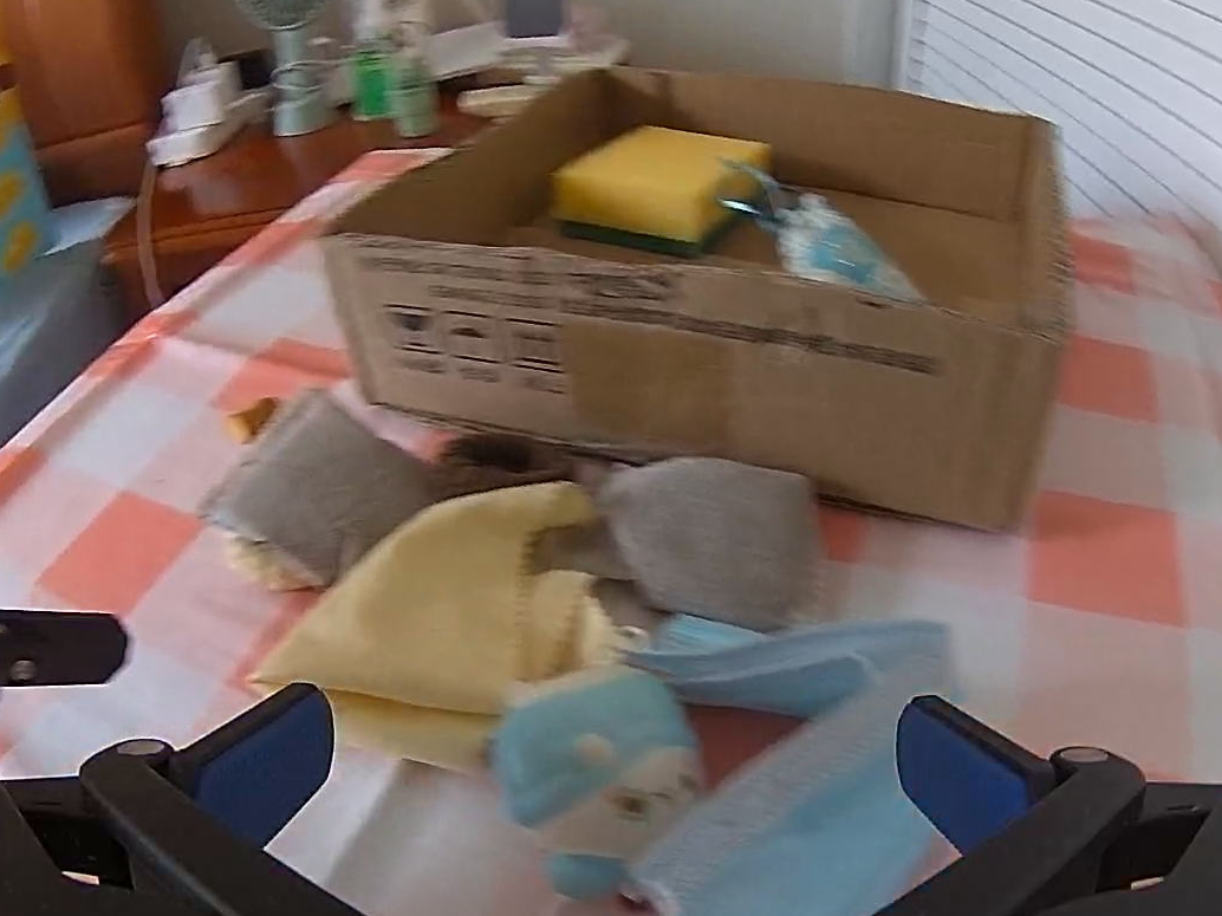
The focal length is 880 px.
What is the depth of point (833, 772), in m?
0.175
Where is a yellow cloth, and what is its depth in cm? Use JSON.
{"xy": [421, 645], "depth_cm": 21.9}
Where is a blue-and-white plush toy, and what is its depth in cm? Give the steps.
Pixel: (591, 753)
Endpoints: (518, 822), (686, 716)
Apparent span = √((686 − 518)² + (822 − 716)²) = 199 px
True span ≈ 4.3 cm
Distance from the camera = focal length × true span ÷ apparent span = 880 × 4.3 ÷ 199 = 19.0 cm
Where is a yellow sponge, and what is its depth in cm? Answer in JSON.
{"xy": [650, 187], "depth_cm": 36.8}
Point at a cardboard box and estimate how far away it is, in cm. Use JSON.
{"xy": [473, 314], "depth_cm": 28.5}
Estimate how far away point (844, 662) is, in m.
0.185
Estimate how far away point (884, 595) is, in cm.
25.5
